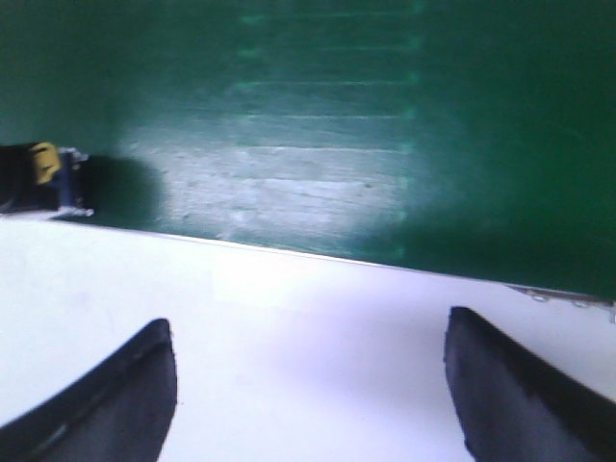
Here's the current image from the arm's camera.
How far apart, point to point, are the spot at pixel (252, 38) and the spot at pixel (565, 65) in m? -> about 0.13 m
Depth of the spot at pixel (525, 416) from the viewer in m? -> about 0.08 m
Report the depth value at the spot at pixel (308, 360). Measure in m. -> about 0.28 m
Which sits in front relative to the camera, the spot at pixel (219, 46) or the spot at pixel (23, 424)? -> the spot at pixel (23, 424)
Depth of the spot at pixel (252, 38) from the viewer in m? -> about 0.21 m
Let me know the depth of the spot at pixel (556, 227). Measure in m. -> about 0.19 m
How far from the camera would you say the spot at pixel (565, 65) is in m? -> about 0.19 m
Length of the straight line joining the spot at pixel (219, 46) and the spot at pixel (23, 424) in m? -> about 0.18 m
